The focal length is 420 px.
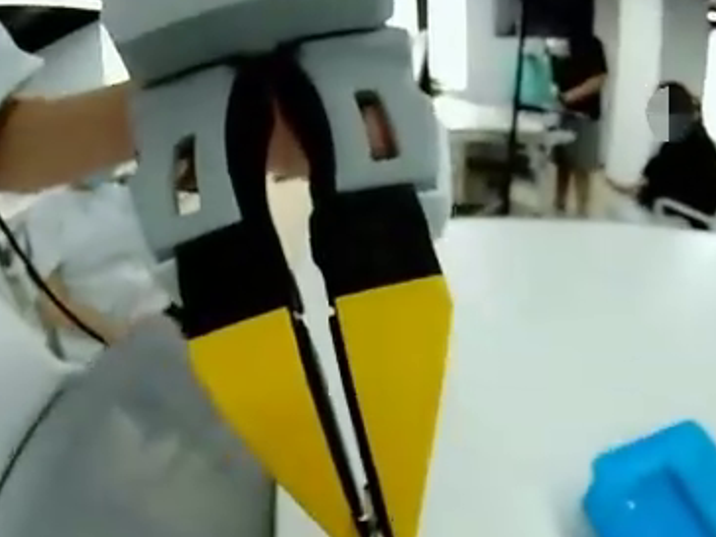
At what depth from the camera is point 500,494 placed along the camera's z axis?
0.896 ft

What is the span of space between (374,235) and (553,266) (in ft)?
1.965

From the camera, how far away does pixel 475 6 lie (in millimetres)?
3271

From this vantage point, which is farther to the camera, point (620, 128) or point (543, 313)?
point (620, 128)

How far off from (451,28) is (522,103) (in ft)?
7.730

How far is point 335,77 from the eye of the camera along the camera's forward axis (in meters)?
0.092

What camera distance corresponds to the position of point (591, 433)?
1.032ft

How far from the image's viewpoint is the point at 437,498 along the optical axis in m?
0.278

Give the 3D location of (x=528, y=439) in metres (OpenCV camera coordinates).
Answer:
(0.149, 0.146, 0.320)

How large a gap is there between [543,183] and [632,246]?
69.04 inches

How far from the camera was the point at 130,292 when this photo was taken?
93.1 centimetres

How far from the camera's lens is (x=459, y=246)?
67.7cm

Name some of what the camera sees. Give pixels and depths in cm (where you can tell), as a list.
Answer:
- container (687, 536): 19.8 cm
- tweezers (337, 421)

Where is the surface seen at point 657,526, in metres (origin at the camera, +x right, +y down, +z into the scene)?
(0.234, 0.188, 0.214)

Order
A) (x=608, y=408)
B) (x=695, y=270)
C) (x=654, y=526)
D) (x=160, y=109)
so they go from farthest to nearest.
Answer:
(x=695, y=270), (x=608, y=408), (x=654, y=526), (x=160, y=109)

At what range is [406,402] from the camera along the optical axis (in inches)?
2.90

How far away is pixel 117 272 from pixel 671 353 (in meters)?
1.117

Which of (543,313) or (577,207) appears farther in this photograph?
(577,207)
